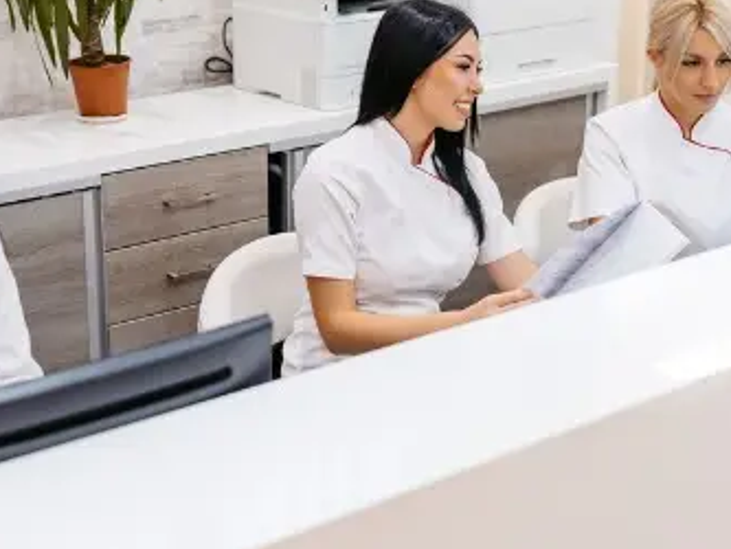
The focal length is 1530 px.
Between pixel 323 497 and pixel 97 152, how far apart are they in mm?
2191

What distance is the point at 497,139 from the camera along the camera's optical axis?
4101 millimetres

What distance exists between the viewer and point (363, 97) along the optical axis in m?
2.78

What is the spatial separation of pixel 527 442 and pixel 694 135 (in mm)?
1690

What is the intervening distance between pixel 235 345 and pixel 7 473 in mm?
262

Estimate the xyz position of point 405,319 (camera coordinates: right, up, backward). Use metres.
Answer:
(0.06, -0.07, -2.51)

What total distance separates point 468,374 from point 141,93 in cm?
264

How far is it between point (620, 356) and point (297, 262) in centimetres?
119

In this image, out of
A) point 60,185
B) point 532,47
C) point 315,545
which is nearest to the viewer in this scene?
point 315,545

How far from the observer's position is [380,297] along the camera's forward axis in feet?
8.89

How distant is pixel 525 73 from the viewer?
416cm

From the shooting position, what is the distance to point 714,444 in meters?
1.55

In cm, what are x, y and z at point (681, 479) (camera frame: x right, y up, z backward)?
(32, -20, -153)

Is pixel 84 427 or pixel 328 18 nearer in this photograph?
pixel 84 427

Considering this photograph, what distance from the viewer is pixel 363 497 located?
1.33 metres

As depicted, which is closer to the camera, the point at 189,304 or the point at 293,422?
the point at 293,422

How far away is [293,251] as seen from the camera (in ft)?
8.97

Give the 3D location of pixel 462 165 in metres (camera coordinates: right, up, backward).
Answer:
(0.18, 0.20, -2.78)

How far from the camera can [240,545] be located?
1.26 meters

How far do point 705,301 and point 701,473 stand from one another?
0.92 feet

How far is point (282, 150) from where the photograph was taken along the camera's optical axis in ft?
12.2

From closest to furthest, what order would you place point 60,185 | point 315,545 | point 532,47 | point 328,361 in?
point 315,545
point 328,361
point 60,185
point 532,47

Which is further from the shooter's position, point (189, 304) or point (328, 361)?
point (189, 304)
